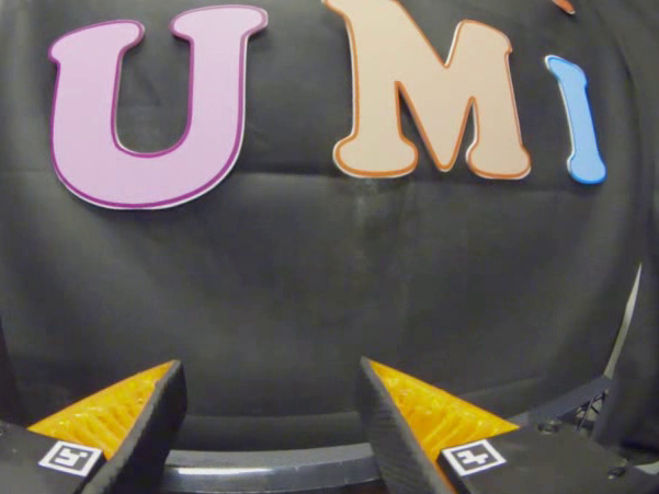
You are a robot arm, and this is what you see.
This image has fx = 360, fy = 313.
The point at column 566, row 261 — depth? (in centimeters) 50.5 centimeters
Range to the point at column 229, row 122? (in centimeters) 35.8 centimeters
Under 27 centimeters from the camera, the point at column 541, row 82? no
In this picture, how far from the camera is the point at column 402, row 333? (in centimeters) 44.1 centimeters
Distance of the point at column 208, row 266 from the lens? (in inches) 14.9 inches
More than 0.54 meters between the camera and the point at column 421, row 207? no
